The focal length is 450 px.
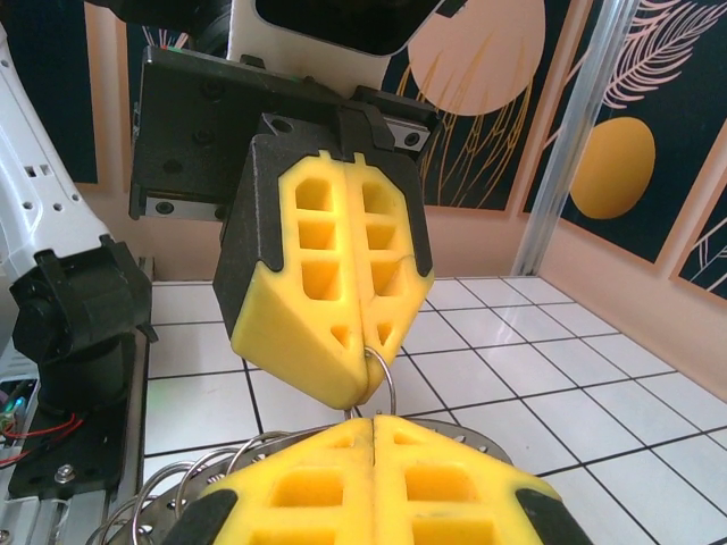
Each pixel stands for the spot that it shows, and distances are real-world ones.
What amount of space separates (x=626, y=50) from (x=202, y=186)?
866 millimetres

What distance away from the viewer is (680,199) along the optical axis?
2.230ft

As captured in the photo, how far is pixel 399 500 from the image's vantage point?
0.061m

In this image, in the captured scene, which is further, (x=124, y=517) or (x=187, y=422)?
(x=187, y=422)

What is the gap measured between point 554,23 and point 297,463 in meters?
0.874

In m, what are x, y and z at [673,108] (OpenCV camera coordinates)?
(0.481, -0.262, 0.689)

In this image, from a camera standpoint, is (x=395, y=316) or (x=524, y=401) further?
(x=524, y=401)

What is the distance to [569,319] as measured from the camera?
29.12 inches

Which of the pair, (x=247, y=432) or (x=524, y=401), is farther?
(x=524, y=401)

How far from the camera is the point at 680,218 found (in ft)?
2.232

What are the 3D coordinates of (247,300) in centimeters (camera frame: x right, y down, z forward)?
(-2.8, 0.6, 10.9)

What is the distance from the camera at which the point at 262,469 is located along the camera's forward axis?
2.74 inches

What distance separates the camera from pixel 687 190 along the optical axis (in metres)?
0.670

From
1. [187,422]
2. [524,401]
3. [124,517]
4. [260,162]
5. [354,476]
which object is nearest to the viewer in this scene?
[354,476]

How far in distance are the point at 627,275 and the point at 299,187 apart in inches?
31.33

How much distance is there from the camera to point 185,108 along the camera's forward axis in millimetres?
121

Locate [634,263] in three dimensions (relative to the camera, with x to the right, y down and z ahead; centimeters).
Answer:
(45.7, -2.2, 75.0)

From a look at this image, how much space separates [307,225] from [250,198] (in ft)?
0.051

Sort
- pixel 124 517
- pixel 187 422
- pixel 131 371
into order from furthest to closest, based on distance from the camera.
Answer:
1. pixel 131 371
2. pixel 187 422
3. pixel 124 517

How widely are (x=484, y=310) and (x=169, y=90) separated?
655 millimetres

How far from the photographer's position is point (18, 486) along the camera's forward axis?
0.320 metres

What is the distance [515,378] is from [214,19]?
50.9cm

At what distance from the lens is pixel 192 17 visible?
20.2cm
